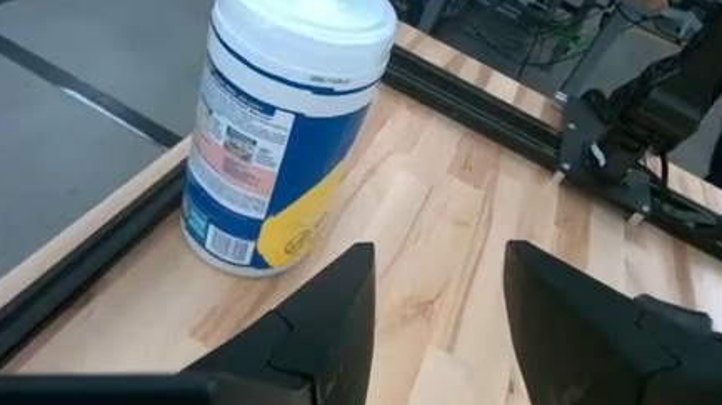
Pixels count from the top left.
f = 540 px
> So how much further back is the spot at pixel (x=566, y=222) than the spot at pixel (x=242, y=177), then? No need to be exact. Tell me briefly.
Close to 25 centimetres.
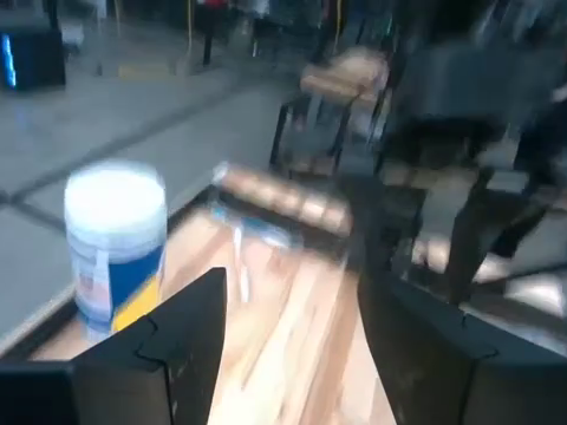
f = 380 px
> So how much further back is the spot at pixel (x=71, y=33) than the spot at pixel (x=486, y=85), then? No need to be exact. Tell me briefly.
Close to 397 centimetres.
